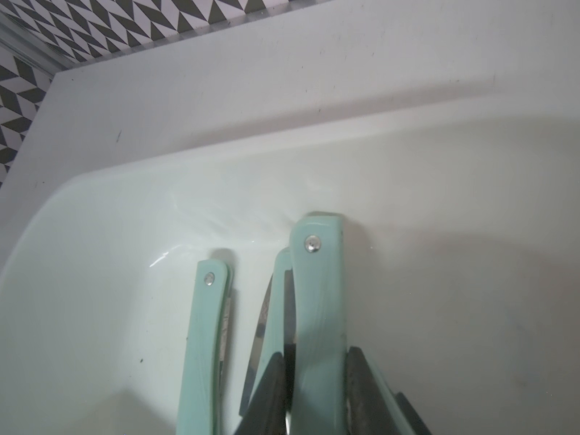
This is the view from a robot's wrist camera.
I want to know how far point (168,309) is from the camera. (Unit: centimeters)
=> Roughly 14.8 cm
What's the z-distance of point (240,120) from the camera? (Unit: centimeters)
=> Roughly 18.2 cm
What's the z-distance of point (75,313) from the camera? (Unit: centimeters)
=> Roughly 13.2 cm
